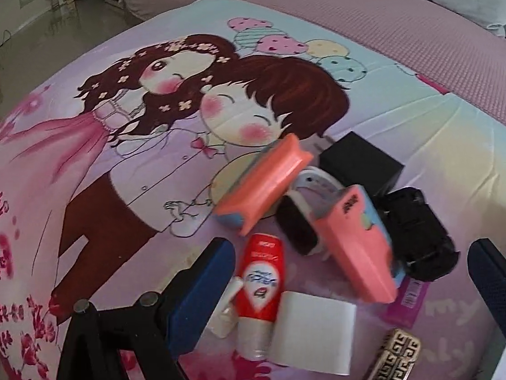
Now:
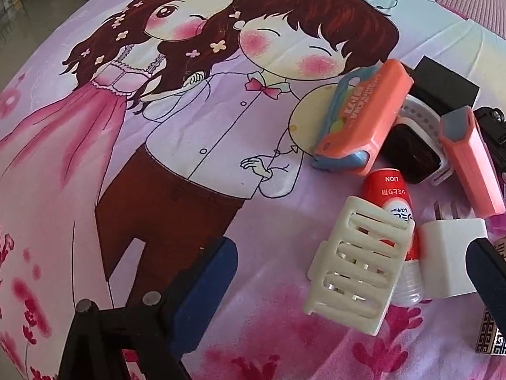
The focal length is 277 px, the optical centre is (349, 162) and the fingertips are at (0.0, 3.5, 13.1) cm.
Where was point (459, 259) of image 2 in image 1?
[305, 335]
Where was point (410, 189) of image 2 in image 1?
[295, 258]
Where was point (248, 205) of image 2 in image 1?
[157, 237]
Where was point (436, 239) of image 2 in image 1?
[286, 309]
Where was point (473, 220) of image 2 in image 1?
[339, 303]
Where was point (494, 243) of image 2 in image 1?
[383, 333]
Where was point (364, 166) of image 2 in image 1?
[241, 228]
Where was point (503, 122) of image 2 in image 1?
[423, 205]
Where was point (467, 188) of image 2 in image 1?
[341, 269]
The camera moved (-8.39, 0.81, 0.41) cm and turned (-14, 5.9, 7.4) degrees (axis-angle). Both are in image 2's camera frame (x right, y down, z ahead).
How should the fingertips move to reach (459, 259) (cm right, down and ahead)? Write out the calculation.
Match in image 1: (305, 335)
Lens distortion: too large to triangulate
Estimated depth ≈ 12.9 cm
Right of the camera ≈ 5.7 cm
Down from the camera ≈ 5.0 cm
From the fingertips = (right, down, depth) − fingertips = (5.7, 5.0, 12.9) − (0.0, 3.5, 13.1) = (5.7, 1.5, -0.2) cm
If I closed now, would that point be between the fingertips? no
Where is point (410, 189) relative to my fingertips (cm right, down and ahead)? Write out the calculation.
Match in image 1: (295, 258)
Lens distortion: small
Without the rotation = (295, 258) rotated by (14, -5.9, -7.4) degrees = (277, 196)
Shift in x = 277 − 410 = -133 px
Pixels from centre = 277 − 349 = -72 px
Depth = (focal length × move right − pixels from centre × move ahead) / shift = (277 × (-8.39) − (-72) × 0.41) / (-133) = (-2324.03 − (-29.52)) / (-133) = -2294.51 / (-133) = 17.3 cm
Right of the camera ≈ 3.9 cm
Down from the camera ≈ 1.8 cm
From the fingertips = (right, down, depth) − fingertips = (3.9, 1.8, 17.3) − (0.0, 3.5, 13.1) = (3.9, -1.7, 4.2) cm
If I closed now, would that point be between the fingertips? no
